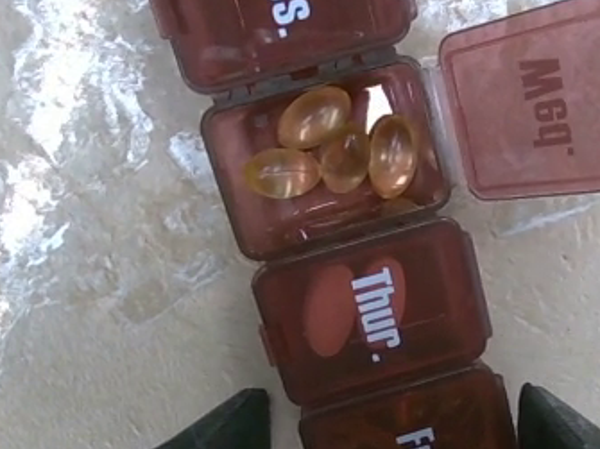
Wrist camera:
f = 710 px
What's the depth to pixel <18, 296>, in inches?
5.8

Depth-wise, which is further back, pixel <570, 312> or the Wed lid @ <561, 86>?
pixel <570, 312>

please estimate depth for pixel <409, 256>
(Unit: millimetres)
123

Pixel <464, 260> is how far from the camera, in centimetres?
12.4

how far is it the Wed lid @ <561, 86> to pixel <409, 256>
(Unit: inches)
1.5

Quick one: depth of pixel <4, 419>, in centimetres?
15.1

